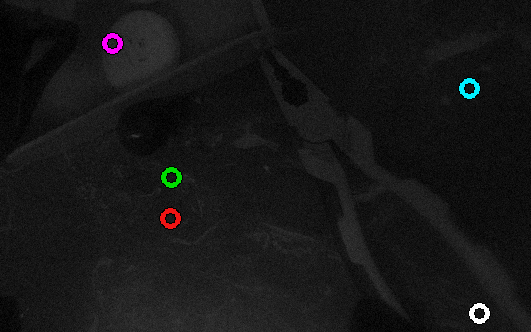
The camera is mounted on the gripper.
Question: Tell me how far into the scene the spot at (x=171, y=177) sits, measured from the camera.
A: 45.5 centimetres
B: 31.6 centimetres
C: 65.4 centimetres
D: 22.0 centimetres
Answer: D

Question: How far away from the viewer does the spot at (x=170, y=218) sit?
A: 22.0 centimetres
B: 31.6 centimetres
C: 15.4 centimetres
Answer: A

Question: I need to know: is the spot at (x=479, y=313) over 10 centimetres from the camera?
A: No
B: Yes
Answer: B

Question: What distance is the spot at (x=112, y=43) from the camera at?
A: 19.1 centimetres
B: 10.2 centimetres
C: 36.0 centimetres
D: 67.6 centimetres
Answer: A

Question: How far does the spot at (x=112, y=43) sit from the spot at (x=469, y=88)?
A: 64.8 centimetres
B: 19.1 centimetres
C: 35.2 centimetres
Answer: B

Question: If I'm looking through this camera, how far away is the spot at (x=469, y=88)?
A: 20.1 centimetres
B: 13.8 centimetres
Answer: A

